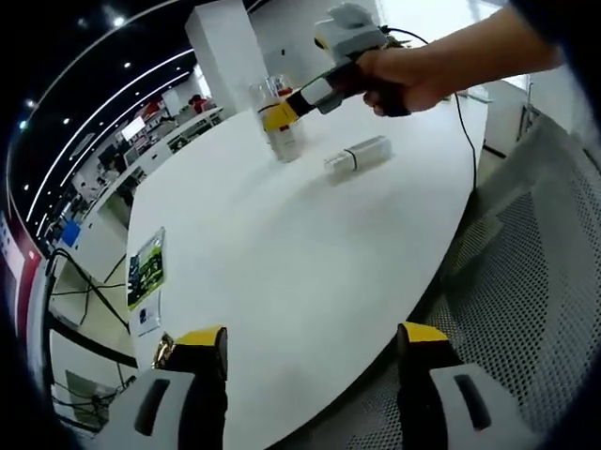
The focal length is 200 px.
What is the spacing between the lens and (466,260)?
0.159m

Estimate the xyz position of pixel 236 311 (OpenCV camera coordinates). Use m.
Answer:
(-0.077, 0.078, 0.188)

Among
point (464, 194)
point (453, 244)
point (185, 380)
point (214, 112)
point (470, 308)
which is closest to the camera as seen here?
point (185, 380)

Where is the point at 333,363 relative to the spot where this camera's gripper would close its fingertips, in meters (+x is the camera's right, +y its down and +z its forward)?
(0.022, 0.052, 0.014)

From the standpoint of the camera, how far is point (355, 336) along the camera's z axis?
5.85 inches

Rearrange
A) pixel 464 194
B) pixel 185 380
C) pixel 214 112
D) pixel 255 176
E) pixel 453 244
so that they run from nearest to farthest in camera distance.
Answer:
1. pixel 185 380
2. pixel 453 244
3. pixel 464 194
4. pixel 255 176
5. pixel 214 112

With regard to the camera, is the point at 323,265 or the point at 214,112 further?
the point at 214,112

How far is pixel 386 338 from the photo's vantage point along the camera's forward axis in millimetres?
140

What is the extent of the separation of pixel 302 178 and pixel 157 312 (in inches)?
12.04

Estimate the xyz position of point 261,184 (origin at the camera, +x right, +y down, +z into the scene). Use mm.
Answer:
(-83, -92, 328)

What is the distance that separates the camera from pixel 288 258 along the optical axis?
8.51 inches

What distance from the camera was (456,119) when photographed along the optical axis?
37.2cm

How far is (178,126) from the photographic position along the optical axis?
298.2 centimetres

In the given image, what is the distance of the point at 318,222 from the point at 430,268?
13.8cm

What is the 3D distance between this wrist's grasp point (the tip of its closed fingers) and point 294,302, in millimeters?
60

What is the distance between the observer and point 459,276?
152 mm

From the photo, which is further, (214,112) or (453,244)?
(214,112)

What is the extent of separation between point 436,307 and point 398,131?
0.366 m

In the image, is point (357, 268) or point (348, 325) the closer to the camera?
point (348, 325)

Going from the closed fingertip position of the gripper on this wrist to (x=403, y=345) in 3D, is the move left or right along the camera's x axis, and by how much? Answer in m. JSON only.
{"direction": "right", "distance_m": 0.050}

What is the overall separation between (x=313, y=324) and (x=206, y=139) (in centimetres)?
91.8

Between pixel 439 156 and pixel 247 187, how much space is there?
1.142ft

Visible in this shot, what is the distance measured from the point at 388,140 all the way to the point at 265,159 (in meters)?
0.248

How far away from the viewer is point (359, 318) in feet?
0.518

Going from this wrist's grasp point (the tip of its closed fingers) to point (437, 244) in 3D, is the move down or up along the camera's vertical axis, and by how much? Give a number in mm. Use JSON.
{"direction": "up", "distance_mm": 43}

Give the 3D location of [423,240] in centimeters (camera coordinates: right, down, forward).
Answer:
(12.1, 0.3, 18.8)

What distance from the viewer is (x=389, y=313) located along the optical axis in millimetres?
153
